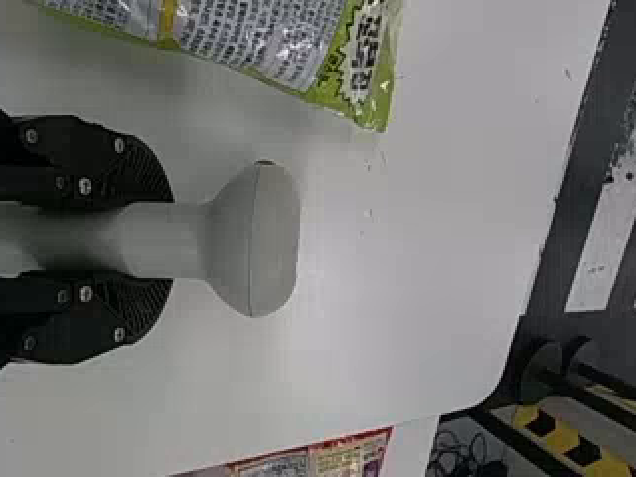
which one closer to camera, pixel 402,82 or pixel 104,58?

Pixel 104,58.

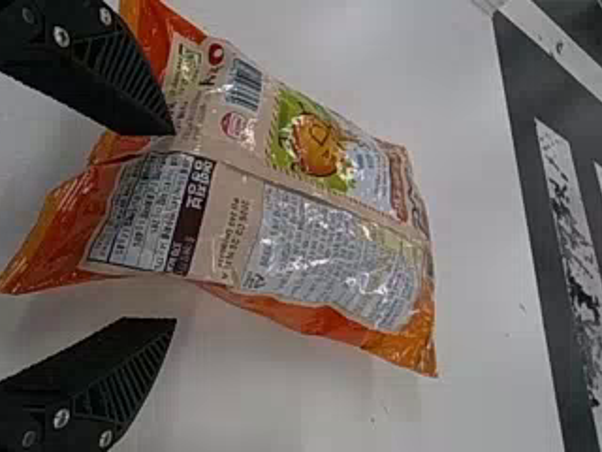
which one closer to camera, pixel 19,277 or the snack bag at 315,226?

Pixel 19,277.

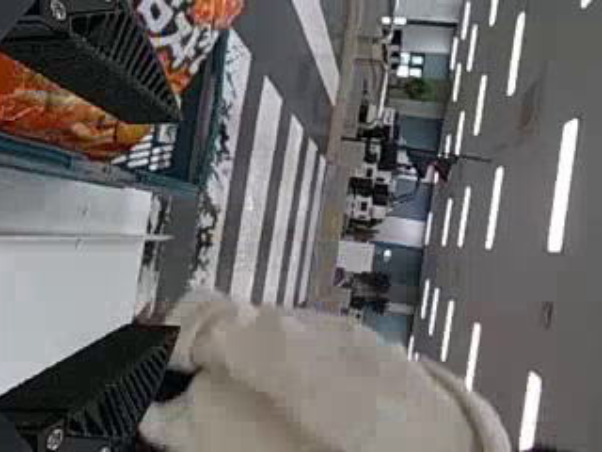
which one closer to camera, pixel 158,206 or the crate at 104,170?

The crate at 104,170.

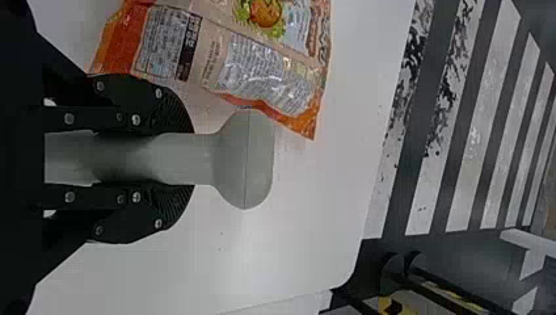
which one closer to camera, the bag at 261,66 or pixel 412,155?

The bag at 261,66.

